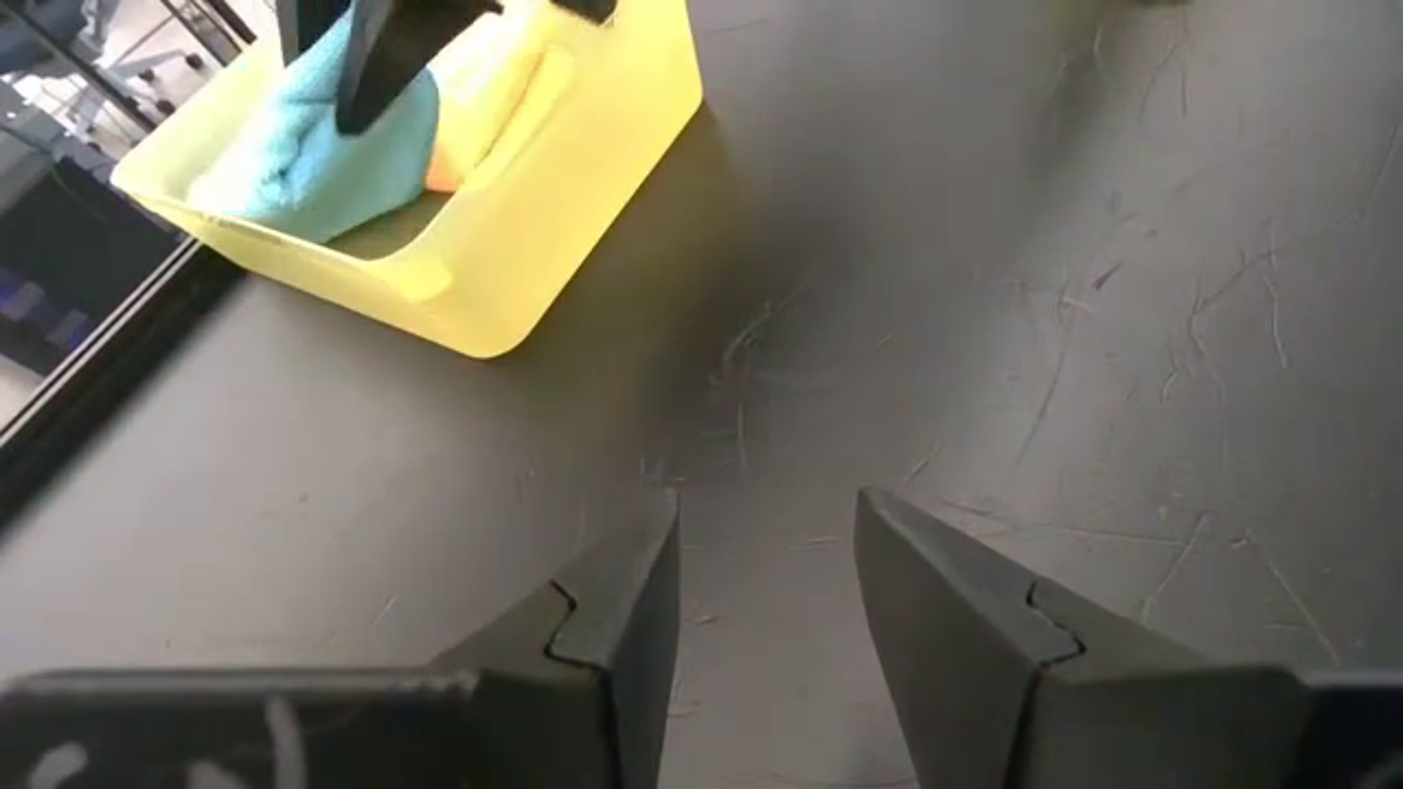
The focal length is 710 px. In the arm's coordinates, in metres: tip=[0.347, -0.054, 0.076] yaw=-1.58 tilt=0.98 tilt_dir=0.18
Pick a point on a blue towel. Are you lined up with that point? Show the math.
Blue towel: at (303, 178)
Spot straight below the gripper: (845, 667)
Offset right in the picture ≈ -0.192 m
Offset up in the picture ≈ 0.192 m
Picture right, in the arm's axes = (cos(yaw), sin(yaw)) = (cos(-1.58), sin(-1.58)) = (-0.009, -1.000)
Picture up, in the arm's axes = (-sin(yaw), cos(yaw)) = (1.000, -0.009)
Move = offset right × picture right + offset up × picture up = -0.192 × (-0.009, -1.000) + 0.192 × (1.000, -0.009) = (0.194, 0.190) m
Target = tip + move = (0.347, -0.054) + (0.194, 0.190) = (0.541, 0.136) m
Length of the move = √(0.194² + 0.190²) = 0.272 m
Lined up (within 0.02 m)? 0.272 ≥ 0.02, so no
